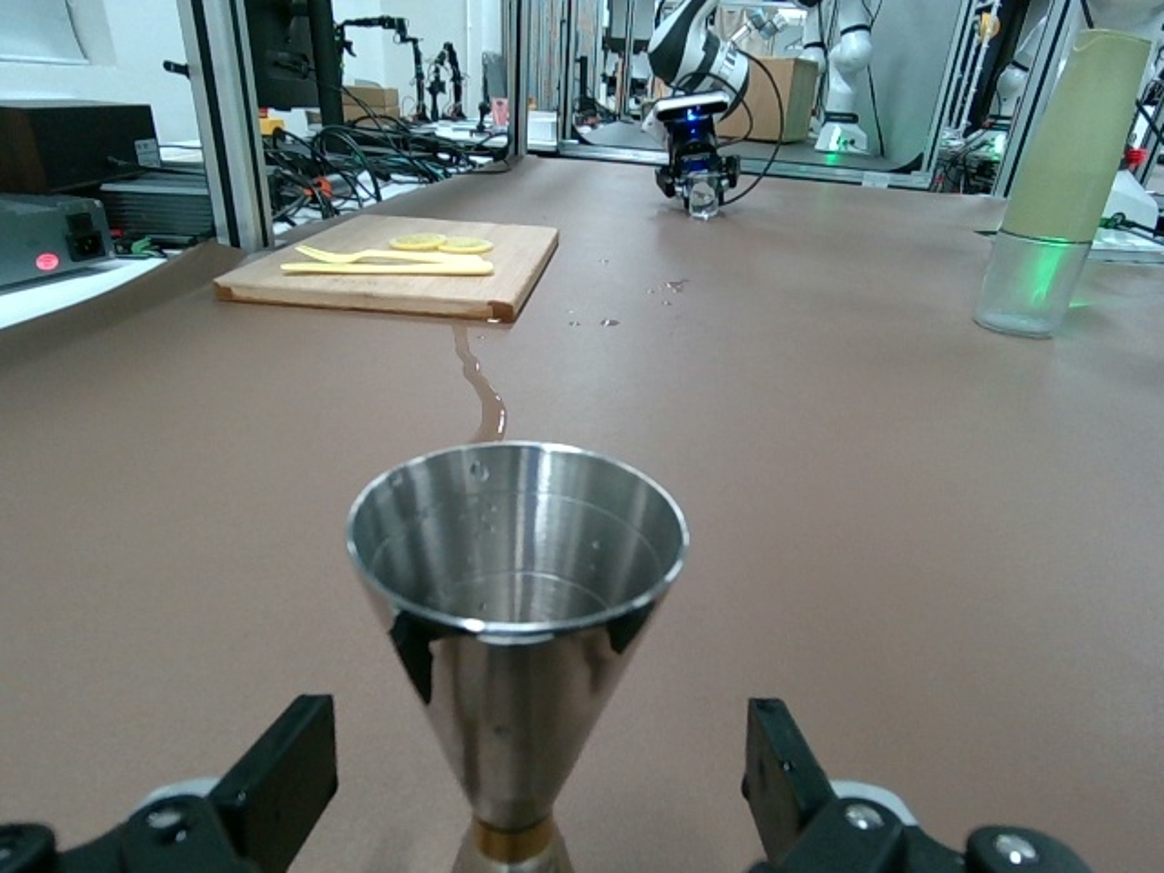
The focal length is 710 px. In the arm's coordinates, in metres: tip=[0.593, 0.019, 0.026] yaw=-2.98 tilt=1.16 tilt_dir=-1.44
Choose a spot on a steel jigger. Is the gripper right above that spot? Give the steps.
Steel jigger: at (517, 637)
Where the gripper would land: (542, 821)
Error right in the image ≈ -0.001 m
Error up in the image ≈ -0.050 m (as if seen from straight overhead; perspective puts the point's pixel above the landing spot)
Image right, in the arm's axes = (cos(yaw), sin(yaw)) = (cos(-2.98), sin(-2.98)) = (-0.987, -0.161)
Image up, in the arm's axes = (-sin(yaw), cos(yaw)) = (0.161, -0.987)
Move = error right × image right + error up × image up = -0.001 × (-0.987, -0.161) + (-0.050) × (0.161, -0.987) = (-0.007, 0.050) m
New position = tip + move = (0.593, 0.019) + (-0.007, 0.050) = (0.586, 0.069) m
Length of the move = √((-0.007)² + 0.050²) = 0.050 m
Lined up (within 0.02 m)? 0.050 ≥ 0.02, so no
